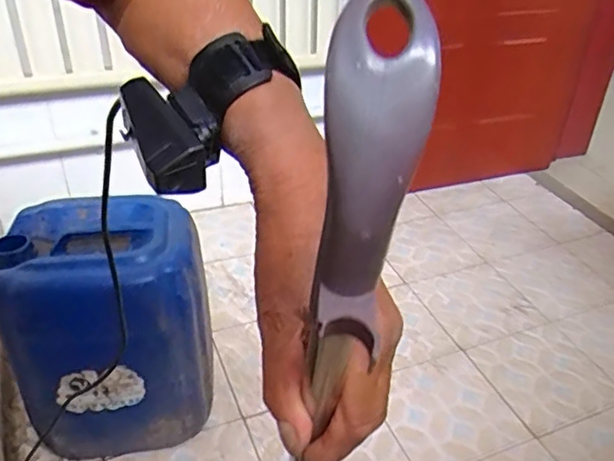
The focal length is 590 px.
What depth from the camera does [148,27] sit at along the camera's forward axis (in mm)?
338

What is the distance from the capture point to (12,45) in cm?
127.3

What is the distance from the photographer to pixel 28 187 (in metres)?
1.486

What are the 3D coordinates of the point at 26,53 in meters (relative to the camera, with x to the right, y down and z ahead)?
(-0.591, -0.372, 1.291)

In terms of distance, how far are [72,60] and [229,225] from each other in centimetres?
59.2

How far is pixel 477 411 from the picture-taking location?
1.130 meters

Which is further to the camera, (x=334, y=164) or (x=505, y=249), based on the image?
(x=505, y=249)

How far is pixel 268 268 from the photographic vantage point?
293mm

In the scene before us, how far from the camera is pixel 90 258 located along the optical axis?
0.883 m

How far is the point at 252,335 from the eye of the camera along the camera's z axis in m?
1.307

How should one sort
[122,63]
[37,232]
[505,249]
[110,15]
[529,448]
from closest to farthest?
1. [110,15]
2. [37,232]
3. [529,448]
4. [122,63]
5. [505,249]

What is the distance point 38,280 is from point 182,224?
0.728ft

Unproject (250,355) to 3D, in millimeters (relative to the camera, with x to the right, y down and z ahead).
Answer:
(-120, 268, 1258)

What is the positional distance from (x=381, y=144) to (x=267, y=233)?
0.140 meters

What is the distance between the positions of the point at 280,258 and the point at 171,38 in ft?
0.464

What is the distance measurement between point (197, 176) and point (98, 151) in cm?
127.0

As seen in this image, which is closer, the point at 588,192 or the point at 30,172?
the point at 30,172

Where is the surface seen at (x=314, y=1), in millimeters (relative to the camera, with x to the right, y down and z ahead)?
(20, -560, 1456)

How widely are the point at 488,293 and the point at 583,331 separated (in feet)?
0.771

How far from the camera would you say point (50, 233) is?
3.143 feet

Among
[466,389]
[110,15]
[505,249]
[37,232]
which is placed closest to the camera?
[110,15]

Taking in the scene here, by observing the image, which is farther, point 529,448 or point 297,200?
point 529,448

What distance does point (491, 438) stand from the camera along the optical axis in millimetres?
1078
